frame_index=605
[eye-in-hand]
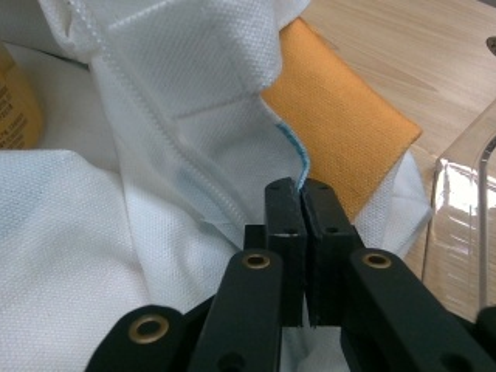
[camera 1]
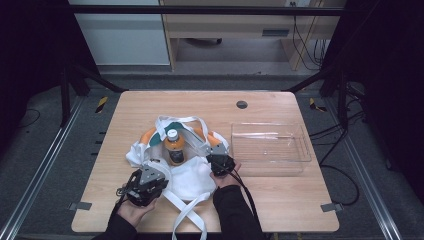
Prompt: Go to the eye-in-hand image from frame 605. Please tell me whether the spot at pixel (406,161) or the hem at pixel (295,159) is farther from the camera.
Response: The spot at pixel (406,161)

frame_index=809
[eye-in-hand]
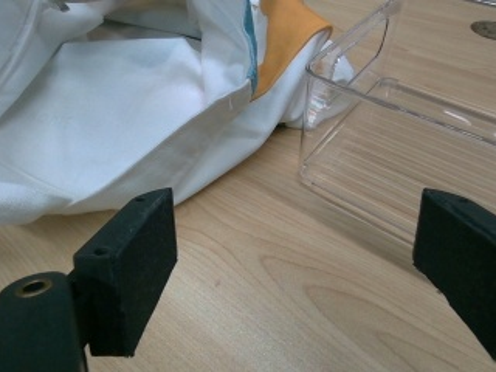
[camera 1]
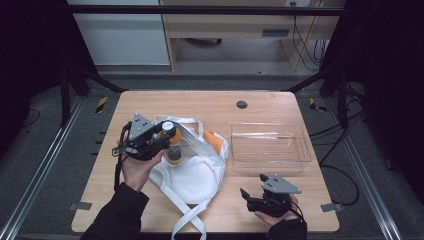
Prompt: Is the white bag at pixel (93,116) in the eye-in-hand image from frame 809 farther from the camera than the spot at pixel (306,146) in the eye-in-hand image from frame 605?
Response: Yes

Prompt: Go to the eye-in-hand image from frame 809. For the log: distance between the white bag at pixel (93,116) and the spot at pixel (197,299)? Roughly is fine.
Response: 151 millimeters

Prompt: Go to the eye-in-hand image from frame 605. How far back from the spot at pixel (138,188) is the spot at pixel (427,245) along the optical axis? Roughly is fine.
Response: 36 millimeters

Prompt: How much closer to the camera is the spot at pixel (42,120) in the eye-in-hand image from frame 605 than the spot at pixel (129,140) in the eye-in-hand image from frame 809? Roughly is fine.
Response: 89 millimeters

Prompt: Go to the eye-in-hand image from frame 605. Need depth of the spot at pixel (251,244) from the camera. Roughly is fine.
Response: 80 millimeters

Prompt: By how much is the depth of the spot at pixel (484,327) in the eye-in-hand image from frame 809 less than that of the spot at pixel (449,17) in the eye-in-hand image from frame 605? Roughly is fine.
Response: 216 millimeters

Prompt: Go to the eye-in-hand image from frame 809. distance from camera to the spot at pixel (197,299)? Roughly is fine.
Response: 169 millimeters

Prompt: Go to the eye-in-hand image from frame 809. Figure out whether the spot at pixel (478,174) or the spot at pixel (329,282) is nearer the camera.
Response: The spot at pixel (329,282)

